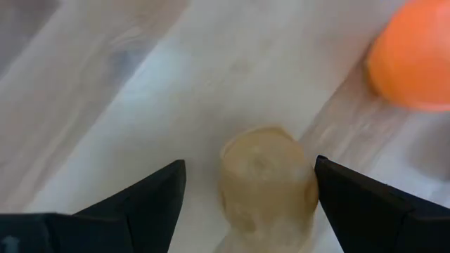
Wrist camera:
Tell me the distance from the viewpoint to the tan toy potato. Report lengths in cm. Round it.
Estimated at 9 cm.
